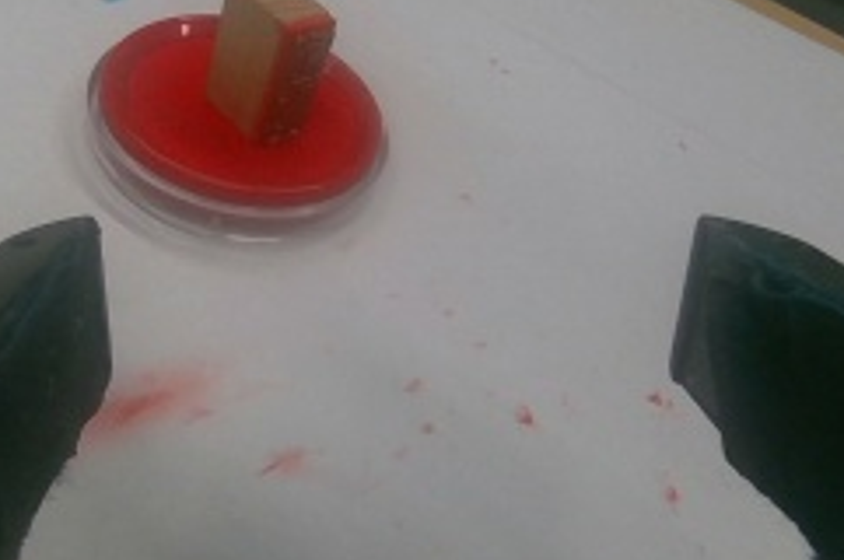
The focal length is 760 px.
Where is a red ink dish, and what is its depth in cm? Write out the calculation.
Pixel: (232, 187)
Opposite edges: (93, 86), (369, 178)
Apparent span = sqrt((369 - 93)**2 + (178 - 86)**2) = 291 px
Real span ~ 7.3 cm
Distance = focal length * real span / apparent span = 760 * 7.3 / 291 = 19.1 cm
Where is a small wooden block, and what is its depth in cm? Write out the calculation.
Pixel: (274, 43)
Opposite edges: (219, 41), (319, 72)
Apparent span = sqrt((319 - 219)**2 + (72 - 41)**2) = 105 px
Real span ~ 2.6 cm
Distance = focal length * real span / apparent span = 760 * 2.6 / 105 = 18.8 cm
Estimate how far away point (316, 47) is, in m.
0.179
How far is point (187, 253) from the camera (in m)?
0.182
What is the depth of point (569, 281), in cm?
21.2
